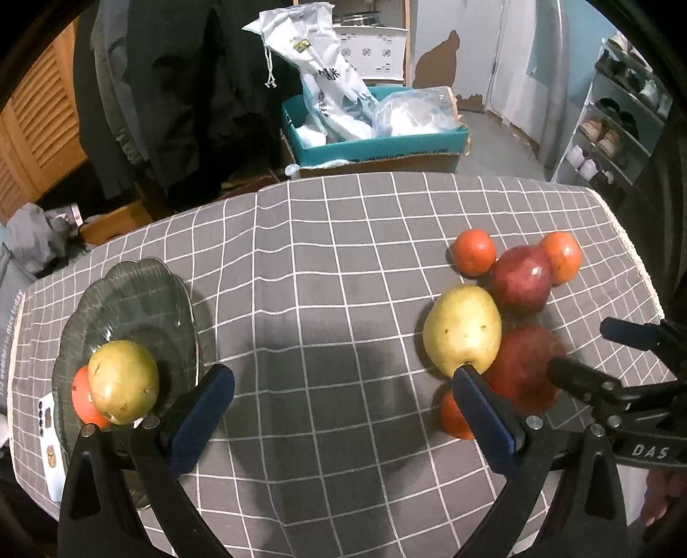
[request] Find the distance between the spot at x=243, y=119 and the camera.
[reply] 44.8 cm
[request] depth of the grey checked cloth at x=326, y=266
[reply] 23.7 cm
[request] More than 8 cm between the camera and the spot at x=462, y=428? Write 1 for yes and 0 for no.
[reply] 1
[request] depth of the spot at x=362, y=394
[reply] 18.4 cm
